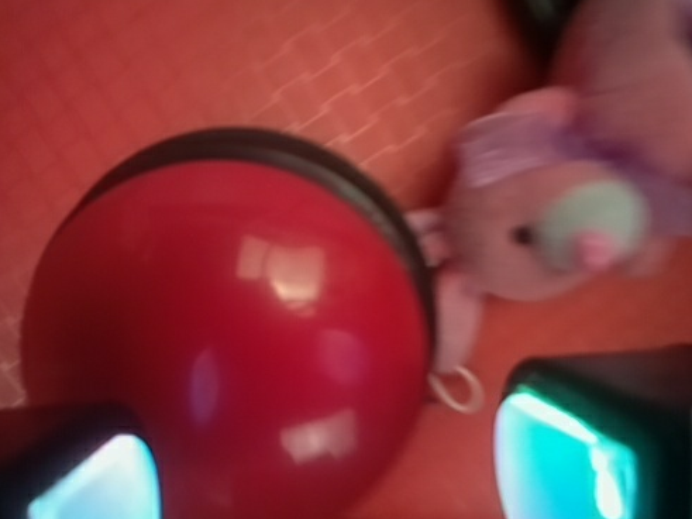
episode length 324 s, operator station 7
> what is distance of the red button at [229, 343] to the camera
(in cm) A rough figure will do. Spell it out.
Seven centimetres.
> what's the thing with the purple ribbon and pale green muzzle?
It's a pinkish plush animal toy.
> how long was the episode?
The episode was 324 s long.
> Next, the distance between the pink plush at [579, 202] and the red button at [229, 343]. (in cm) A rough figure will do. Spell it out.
Six centimetres.
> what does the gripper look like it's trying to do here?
Possibly pressing the red button
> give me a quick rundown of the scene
A big glossy red dome button with a black rim sits on a reddish textured surface, with a pinkish plush animal next to it. Two dark gripper fingers with glowing teal and pale blue areas show at the bottom, and the image is a bit blurry.
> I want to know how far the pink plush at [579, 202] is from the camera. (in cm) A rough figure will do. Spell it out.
Eight centimetres.
